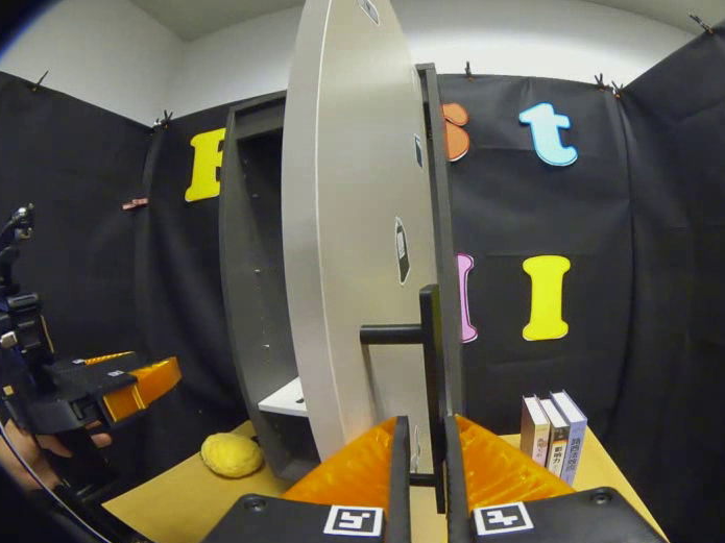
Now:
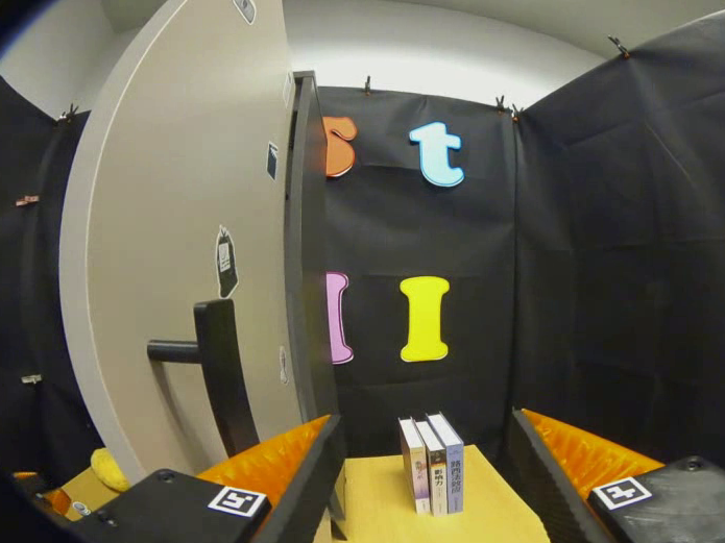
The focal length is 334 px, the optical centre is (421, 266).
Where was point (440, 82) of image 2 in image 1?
[536, 64]
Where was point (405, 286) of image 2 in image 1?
[527, 265]
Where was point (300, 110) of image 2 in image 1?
[431, 102]
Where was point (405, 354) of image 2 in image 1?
[527, 333]
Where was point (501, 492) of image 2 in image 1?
[608, 471]
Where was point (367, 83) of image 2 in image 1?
[468, 69]
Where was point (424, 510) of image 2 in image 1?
hidden
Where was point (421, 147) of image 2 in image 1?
[533, 128]
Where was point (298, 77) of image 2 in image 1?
[421, 70]
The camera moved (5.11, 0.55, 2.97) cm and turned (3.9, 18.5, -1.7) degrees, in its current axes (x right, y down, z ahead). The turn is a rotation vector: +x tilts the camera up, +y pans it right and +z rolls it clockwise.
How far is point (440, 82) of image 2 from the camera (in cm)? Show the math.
Match in image 1: (536, 64)
Lens distortion: too large to triangulate
Depth ≈ 117.3 cm
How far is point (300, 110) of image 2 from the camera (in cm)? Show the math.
Match in image 1: (431, 102)
Lens distortion: too large to triangulate
Depth ≈ 42.0 cm
